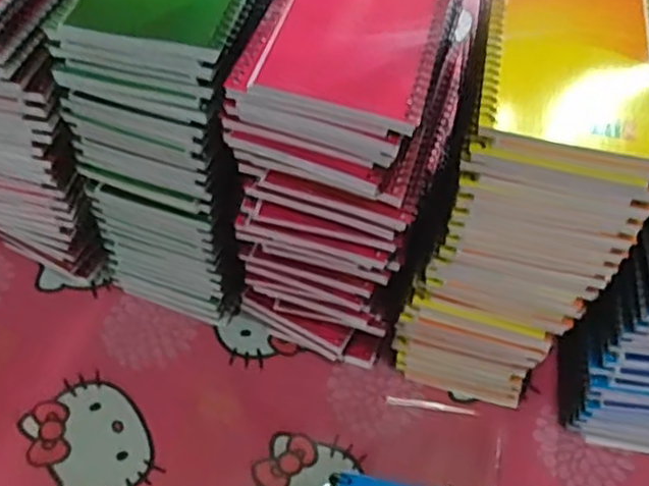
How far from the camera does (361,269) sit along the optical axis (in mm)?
435

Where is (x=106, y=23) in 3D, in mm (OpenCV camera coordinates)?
(-107, -108, 344)

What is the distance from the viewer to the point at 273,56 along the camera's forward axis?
1.119 ft

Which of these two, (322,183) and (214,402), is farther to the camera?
(214,402)

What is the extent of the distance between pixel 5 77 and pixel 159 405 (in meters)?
0.24

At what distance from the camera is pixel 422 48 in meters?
0.35

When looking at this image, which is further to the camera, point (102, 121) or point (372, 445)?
point (372, 445)

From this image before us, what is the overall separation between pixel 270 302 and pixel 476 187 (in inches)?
8.01

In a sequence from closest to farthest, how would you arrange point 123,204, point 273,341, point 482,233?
point 482,233 → point 123,204 → point 273,341

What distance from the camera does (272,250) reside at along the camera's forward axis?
0.45 metres

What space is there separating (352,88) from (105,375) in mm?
290

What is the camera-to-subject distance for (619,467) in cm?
47.6

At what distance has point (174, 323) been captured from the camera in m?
0.52

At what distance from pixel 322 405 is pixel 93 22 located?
0.29 meters

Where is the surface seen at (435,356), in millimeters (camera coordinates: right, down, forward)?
(77, 78, 488)

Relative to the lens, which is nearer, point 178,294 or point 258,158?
point 258,158

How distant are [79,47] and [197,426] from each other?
26.0 centimetres

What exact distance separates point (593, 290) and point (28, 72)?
1.099ft

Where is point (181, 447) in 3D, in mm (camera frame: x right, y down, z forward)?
(-95, 136, 475)

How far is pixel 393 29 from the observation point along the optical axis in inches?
14.14

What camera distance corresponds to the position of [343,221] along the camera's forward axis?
0.38 metres

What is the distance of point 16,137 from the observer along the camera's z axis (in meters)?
0.43

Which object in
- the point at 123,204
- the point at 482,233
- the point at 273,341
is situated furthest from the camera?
the point at 273,341
